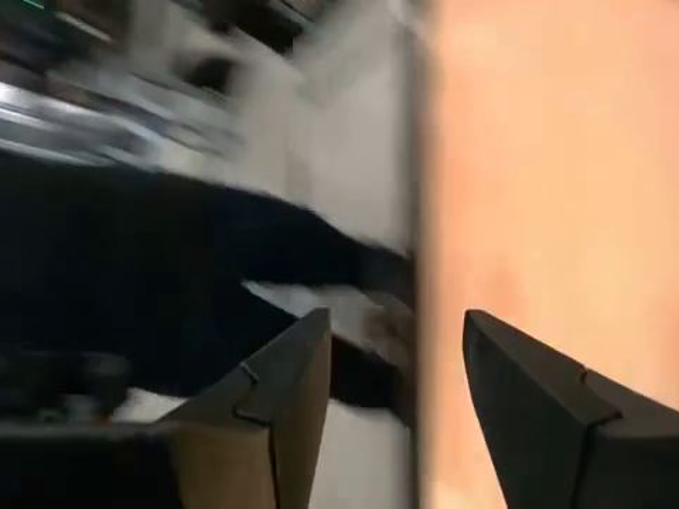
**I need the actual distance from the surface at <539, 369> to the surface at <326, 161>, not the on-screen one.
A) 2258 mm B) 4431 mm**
A) 2258 mm

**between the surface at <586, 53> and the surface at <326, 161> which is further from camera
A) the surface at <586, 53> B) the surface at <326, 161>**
B) the surface at <326, 161>

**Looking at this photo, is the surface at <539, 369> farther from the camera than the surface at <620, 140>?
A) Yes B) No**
B) No

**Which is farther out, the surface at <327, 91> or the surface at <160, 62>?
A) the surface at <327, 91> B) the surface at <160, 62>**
B) the surface at <160, 62>

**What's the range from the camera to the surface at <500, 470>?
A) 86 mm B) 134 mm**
A) 86 mm

